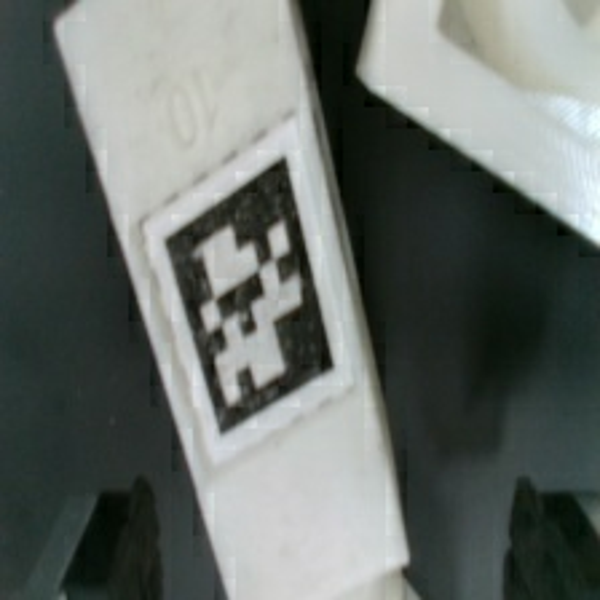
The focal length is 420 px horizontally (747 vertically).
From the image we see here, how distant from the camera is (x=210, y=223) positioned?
63 mm

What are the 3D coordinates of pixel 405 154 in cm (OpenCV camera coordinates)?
(2.1, -1.6, 8.7)

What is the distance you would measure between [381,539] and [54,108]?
8.2 cm

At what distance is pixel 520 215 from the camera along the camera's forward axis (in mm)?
88

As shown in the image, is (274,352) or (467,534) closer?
(274,352)

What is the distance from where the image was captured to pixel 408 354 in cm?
9.5

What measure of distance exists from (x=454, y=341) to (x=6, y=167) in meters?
0.101

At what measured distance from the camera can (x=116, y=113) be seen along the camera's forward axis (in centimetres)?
6.0

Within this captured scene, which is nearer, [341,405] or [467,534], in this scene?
[341,405]

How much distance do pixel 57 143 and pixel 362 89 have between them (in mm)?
65

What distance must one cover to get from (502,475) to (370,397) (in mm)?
51

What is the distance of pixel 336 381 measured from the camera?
6.6 centimetres

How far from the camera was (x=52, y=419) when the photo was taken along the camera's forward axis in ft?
0.339

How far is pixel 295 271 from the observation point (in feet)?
0.207

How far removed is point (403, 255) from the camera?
91 mm

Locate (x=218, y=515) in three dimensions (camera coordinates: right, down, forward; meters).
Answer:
(-0.014, 0.021, 0.071)

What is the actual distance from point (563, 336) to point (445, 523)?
0.036 m

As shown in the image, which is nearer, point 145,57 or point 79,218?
point 145,57

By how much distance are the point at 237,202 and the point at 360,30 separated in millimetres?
37

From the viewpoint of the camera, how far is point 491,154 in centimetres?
6.0

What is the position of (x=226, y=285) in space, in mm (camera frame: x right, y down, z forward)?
(-12, -1, 64)
